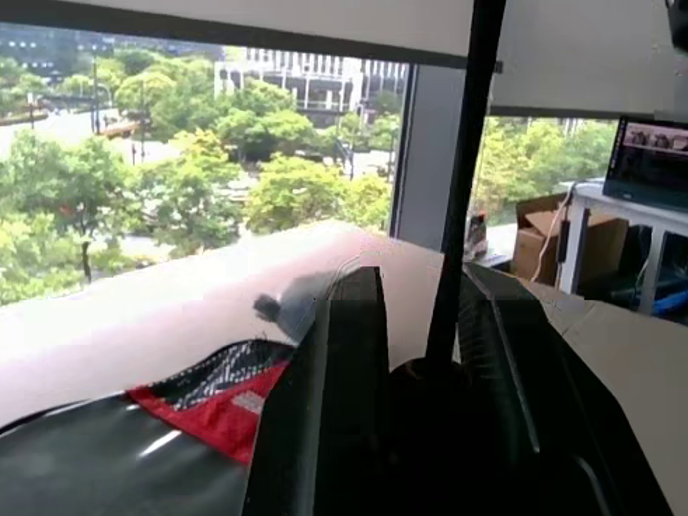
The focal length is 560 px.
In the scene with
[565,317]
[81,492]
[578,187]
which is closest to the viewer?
[81,492]

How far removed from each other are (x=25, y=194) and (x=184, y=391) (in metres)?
0.613

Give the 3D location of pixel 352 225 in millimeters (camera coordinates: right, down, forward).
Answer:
(12, -44, 740)

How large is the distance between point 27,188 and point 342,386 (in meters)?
0.861

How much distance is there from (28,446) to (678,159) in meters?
1.486

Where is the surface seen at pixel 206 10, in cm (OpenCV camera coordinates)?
(-14.8, -26.7, 58.8)

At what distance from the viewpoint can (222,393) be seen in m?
0.331

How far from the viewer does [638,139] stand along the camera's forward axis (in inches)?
54.36

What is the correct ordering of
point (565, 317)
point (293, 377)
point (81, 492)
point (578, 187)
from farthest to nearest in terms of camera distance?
point (578, 187) > point (565, 317) > point (81, 492) > point (293, 377)

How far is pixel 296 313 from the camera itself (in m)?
0.433

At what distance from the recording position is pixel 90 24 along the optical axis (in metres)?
0.501

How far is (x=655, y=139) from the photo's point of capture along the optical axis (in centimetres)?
135.8

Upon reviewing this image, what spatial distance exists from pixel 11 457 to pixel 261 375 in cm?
13.5

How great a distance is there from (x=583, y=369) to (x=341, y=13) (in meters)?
0.739

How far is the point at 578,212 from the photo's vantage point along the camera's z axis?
4.350 ft

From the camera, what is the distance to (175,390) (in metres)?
0.328

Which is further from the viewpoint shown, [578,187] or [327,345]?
[578,187]

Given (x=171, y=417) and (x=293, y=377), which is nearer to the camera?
(x=293, y=377)

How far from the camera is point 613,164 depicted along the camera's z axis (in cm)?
144.0

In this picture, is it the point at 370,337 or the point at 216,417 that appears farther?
the point at 216,417

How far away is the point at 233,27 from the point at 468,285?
1.990ft

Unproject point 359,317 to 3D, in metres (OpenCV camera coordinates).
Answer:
(0.002, 0.008, 0.079)

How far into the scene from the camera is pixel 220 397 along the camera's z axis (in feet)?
1.072
